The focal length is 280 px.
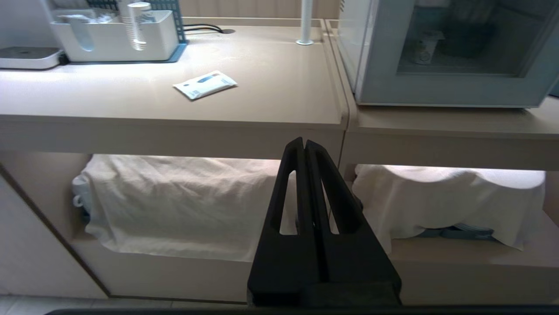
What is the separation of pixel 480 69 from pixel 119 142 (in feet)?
2.500

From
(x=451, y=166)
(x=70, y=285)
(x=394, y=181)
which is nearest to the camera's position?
(x=451, y=166)

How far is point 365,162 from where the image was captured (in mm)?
634

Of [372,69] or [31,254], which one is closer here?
[372,69]

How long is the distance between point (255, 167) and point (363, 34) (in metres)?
0.482

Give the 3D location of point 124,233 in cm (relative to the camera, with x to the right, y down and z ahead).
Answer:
(-51.0, 23.4, 93.0)

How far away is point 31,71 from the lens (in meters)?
0.752

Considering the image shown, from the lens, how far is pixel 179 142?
23.86 inches

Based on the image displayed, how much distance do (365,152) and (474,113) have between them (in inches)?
9.53

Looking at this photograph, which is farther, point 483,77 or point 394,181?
point 394,181

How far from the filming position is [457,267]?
89.9 cm

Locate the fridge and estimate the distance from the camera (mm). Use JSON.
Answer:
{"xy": [437, 91], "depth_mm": 575}

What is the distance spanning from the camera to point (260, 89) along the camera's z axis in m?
0.671

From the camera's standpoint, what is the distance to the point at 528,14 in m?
0.571

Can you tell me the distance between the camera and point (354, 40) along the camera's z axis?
0.631m

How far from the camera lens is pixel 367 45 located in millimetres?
526

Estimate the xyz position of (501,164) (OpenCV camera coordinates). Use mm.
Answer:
(475, 5, 608)

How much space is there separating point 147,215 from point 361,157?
705mm
